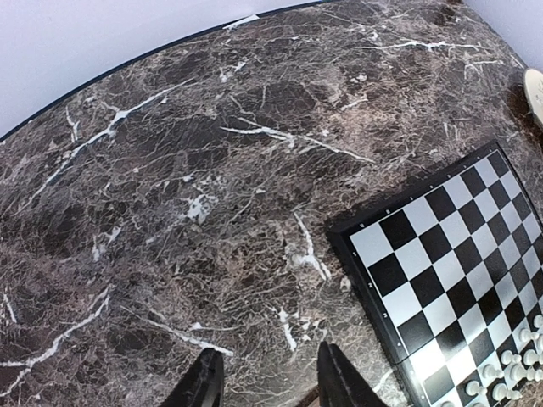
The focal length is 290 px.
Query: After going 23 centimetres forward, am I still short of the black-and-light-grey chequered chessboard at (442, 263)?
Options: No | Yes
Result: No
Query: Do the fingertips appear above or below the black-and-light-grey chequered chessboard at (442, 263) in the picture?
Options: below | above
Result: below
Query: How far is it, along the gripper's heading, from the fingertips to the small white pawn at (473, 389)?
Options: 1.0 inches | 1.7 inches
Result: 1.7 inches
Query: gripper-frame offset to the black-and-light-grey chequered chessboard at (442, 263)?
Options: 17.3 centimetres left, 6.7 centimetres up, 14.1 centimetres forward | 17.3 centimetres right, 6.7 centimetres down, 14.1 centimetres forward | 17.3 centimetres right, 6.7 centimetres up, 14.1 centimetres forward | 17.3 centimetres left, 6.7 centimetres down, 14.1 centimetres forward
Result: 17.3 centimetres right, 6.7 centimetres down, 14.1 centimetres forward
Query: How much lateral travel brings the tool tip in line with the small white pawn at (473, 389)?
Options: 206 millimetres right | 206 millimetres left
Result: 206 millimetres right
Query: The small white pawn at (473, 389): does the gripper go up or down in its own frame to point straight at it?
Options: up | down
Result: down
